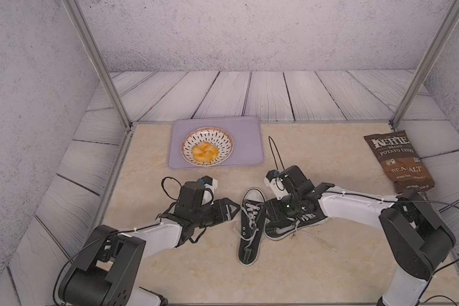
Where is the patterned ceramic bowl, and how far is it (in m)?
(203, 146), 1.106 m
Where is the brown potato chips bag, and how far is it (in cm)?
(409, 175), 102.1 cm
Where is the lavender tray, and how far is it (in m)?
(222, 140), 1.152 m
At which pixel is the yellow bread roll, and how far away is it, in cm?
(203, 152), 108.2 cm
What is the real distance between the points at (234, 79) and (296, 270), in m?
0.707
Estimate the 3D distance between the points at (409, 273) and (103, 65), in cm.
110.1
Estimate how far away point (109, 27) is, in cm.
94.6
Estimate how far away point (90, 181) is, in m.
0.997
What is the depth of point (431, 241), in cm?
49.5
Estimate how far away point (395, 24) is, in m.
0.942
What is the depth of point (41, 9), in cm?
76.7
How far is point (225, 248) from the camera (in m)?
0.882
